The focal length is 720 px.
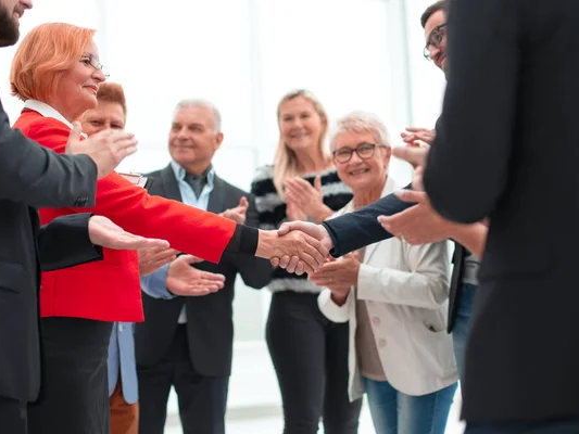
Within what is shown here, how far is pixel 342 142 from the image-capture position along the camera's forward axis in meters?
2.80

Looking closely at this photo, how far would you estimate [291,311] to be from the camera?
3068 mm

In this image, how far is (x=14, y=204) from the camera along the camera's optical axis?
1362 millimetres

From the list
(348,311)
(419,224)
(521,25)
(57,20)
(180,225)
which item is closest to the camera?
(521,25)

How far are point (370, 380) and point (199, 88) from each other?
3.88 metres

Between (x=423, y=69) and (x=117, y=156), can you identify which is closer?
(x=117, y=156)

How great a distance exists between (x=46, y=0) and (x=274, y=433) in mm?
3772

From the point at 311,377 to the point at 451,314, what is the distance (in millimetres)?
922

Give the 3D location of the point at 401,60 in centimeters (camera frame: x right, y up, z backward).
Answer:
(101, 141, -646)

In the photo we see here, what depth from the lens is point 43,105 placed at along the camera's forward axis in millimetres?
1993

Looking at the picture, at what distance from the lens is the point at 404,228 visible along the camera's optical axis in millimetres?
1260

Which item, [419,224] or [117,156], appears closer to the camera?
[419,224]

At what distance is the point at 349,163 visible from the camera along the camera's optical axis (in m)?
2.76

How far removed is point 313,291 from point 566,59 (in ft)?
7.48

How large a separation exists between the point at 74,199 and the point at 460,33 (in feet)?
2.73

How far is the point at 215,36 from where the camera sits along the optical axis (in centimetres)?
603

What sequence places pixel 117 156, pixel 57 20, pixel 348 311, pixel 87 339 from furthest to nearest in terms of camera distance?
pixel 57 20
pixel 348 311
pixel 87 339
pixel 117 156

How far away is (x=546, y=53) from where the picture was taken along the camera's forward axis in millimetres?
887

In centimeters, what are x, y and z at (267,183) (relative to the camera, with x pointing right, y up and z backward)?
(-10, 16, -340)

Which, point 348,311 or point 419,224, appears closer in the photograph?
point 419,224

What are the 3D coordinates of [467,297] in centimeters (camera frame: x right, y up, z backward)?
(55, -25, -224)

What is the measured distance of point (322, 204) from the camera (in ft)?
9.95

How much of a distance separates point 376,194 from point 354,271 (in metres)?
0.41
